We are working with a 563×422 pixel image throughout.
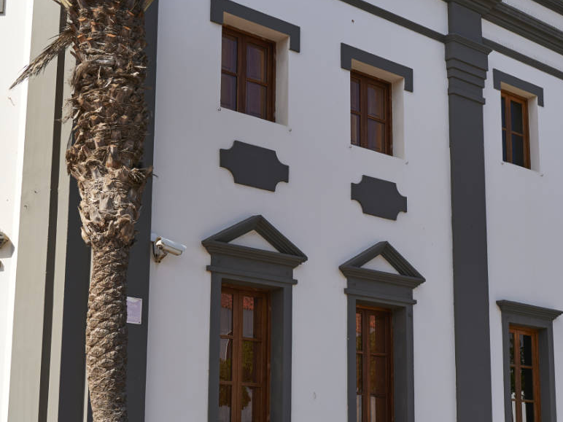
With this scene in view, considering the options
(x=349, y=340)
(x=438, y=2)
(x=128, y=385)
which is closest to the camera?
(x=128, y=385)

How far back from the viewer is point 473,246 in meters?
15.1

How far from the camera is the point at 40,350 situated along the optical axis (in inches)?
432

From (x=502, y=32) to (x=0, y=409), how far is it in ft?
32.6

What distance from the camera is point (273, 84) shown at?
13823 mm

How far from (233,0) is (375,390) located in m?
5.35

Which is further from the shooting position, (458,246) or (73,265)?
(458,246)

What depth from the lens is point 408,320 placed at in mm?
14001

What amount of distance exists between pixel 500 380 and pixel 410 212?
9.46ft

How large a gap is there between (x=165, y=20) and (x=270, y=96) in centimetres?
187

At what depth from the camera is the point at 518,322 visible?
15529mm

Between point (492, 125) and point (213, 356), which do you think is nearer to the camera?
point (213, 356)

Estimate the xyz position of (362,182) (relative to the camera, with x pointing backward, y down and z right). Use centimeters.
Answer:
(-1403, -38, 108)

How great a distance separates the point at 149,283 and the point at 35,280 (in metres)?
1.21

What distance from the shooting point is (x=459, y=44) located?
15851 mm

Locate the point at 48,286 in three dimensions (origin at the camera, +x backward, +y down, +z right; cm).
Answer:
(-1122, 81, -245)

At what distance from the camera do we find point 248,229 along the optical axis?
41.2 feet

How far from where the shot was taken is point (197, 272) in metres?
12.1

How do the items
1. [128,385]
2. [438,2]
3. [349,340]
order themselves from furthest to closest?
1. [438,2]
2. [349,340]
3. [128,385]

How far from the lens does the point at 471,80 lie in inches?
626

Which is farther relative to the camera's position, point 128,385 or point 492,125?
point 492,125

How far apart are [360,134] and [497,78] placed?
3.08 meters

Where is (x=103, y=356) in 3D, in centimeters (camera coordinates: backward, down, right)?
(-811, 112, -136)
